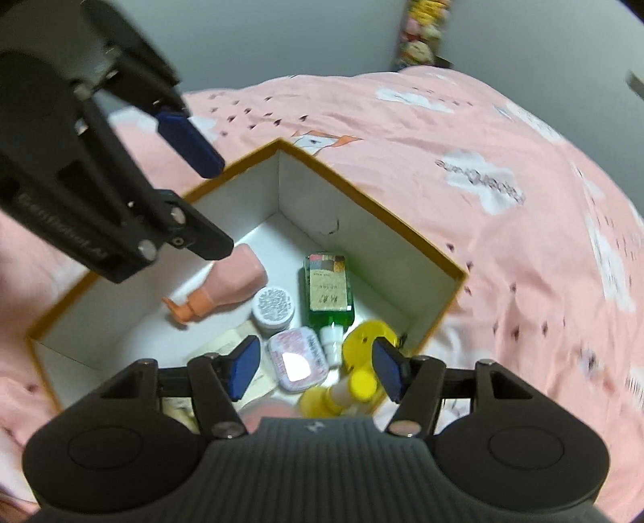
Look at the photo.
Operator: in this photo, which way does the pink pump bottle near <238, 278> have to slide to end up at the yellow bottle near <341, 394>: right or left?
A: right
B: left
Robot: A
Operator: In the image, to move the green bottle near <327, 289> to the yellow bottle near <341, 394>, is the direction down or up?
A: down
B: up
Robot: A
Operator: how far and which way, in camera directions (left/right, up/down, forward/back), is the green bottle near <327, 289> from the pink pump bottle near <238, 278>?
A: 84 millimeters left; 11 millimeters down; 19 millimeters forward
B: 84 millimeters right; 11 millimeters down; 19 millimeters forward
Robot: B
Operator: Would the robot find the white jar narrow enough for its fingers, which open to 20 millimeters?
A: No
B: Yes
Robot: A
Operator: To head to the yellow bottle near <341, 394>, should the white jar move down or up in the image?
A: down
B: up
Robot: A
